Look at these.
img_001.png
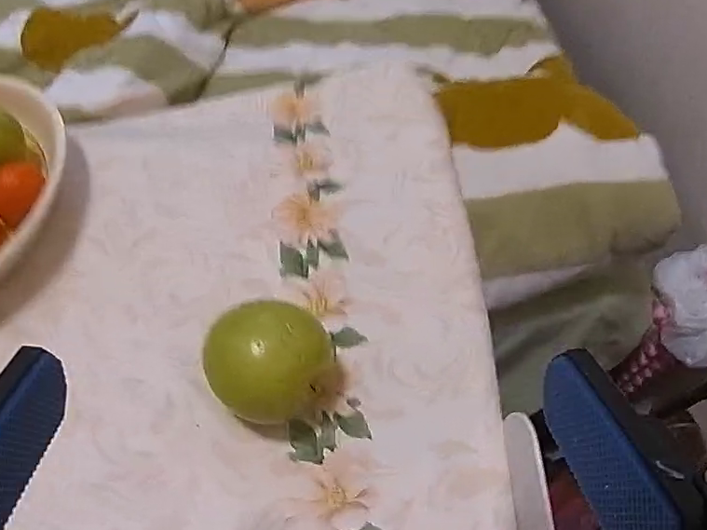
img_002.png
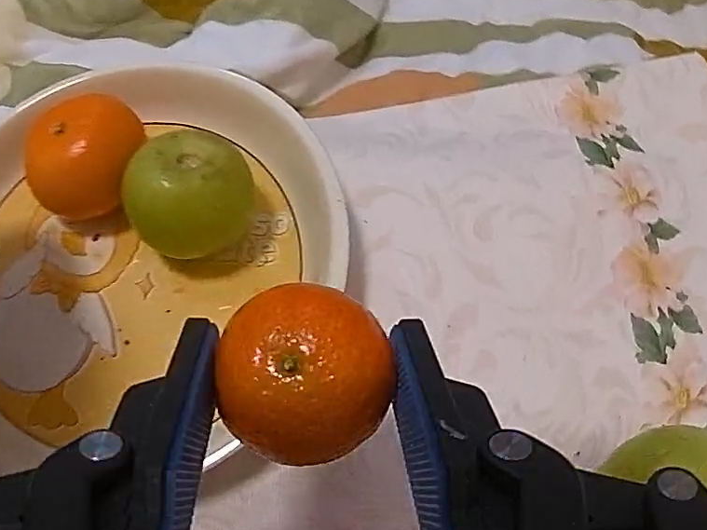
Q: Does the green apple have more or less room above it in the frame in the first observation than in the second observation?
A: More
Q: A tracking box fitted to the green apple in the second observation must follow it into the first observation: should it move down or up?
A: Down
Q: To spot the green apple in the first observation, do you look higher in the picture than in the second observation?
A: No
